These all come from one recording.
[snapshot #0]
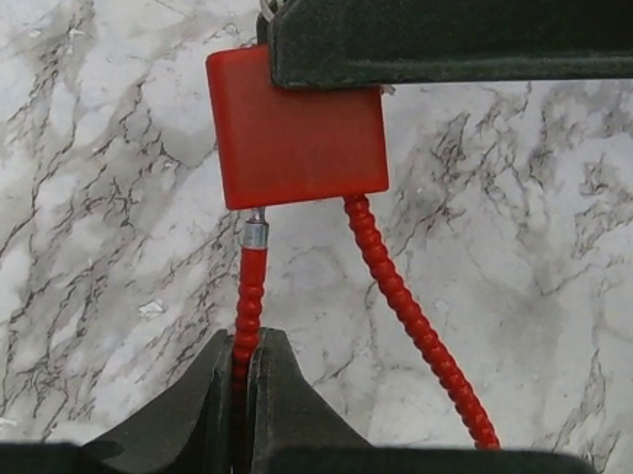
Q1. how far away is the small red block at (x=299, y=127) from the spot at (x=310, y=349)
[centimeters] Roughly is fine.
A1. 17 centimeters.

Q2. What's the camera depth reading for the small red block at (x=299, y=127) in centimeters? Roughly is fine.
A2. 11 centimeters.

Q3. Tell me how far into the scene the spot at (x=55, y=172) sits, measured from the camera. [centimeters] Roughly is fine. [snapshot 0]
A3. 26 centimeters.

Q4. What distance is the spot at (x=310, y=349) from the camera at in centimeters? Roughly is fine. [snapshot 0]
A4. 26 centimeters.

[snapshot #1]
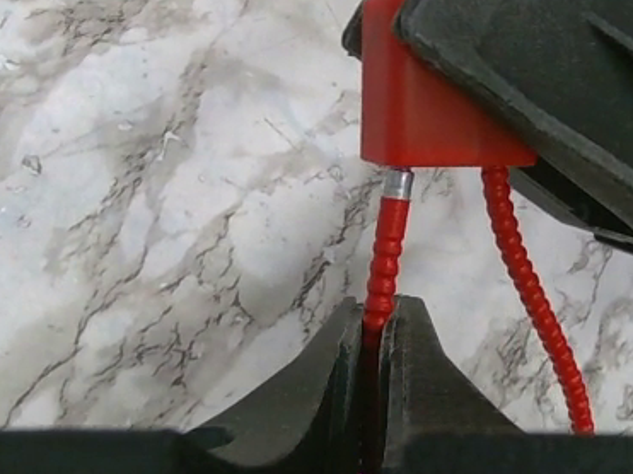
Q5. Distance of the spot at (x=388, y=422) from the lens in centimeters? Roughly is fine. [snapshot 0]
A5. 26 centimeters.

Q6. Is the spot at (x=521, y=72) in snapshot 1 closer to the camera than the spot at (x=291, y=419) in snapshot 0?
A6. No.

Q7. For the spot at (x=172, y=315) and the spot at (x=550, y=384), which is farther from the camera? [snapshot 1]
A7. The spot at (x=550, y=384).

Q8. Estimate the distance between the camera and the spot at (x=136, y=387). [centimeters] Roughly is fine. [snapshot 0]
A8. 23 centimeters.

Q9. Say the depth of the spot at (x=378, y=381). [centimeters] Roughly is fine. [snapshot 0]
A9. 26 centimeters.

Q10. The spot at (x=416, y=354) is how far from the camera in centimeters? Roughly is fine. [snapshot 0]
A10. 27 centimeters.

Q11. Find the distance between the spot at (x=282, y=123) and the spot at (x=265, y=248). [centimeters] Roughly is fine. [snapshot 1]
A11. 7 centimeters.

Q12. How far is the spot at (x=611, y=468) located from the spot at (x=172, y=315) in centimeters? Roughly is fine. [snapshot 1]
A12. 27 centimeters.

